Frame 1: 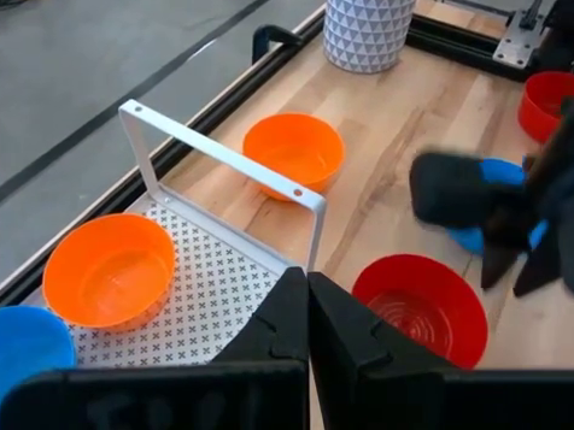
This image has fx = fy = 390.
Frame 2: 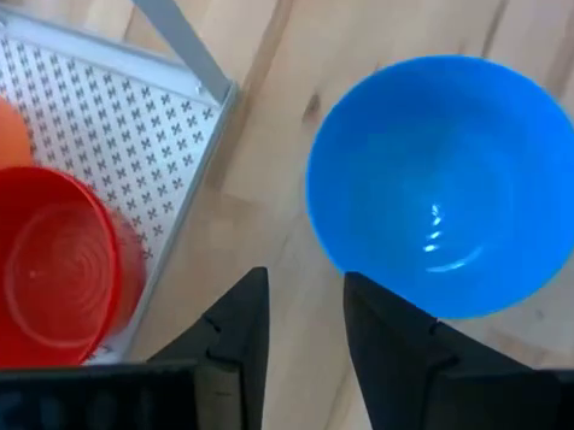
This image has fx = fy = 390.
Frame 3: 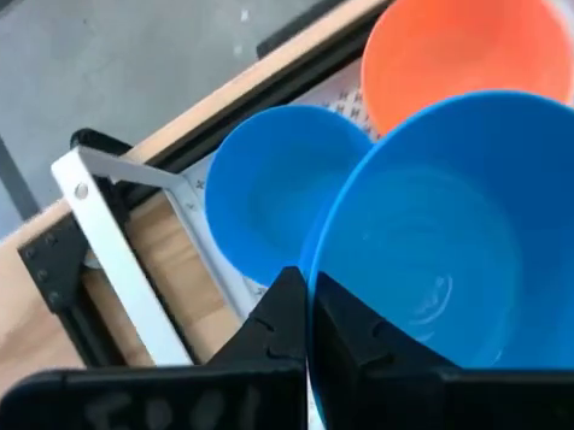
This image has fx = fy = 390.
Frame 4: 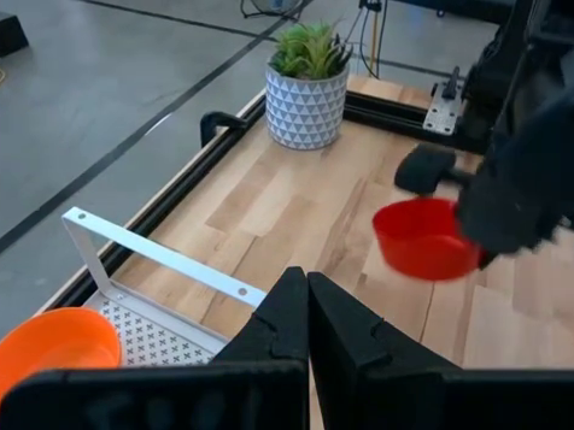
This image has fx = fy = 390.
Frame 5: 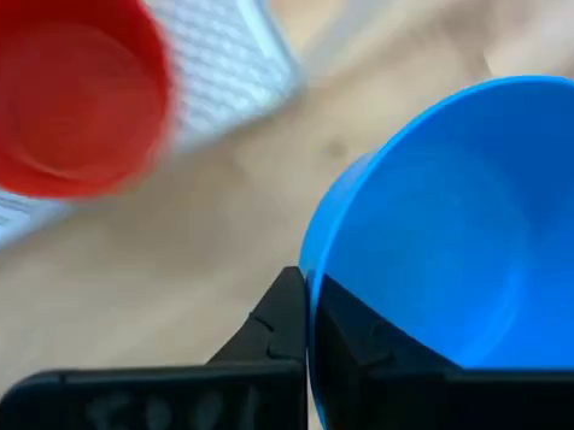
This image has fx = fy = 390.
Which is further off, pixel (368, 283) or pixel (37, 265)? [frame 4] pixel (37, 265)
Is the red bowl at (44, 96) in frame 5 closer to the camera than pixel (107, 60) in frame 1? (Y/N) Y.
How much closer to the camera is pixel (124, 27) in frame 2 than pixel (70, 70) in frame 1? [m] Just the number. 1.82
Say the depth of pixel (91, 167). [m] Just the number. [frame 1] 1.65
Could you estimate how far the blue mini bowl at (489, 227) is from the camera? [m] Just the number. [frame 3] 0.15
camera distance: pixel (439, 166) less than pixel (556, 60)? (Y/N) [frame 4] N.
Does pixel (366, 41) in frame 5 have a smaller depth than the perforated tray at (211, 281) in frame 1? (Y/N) Y.
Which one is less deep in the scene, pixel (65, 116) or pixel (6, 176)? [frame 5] pixel (6, 176)
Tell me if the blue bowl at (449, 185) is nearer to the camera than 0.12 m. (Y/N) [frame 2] N.
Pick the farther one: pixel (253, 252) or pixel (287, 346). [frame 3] pixel (253, 252)
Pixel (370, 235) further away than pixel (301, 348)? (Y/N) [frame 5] Y.
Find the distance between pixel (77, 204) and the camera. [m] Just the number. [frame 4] 1.75
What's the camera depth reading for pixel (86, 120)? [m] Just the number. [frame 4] 2.23
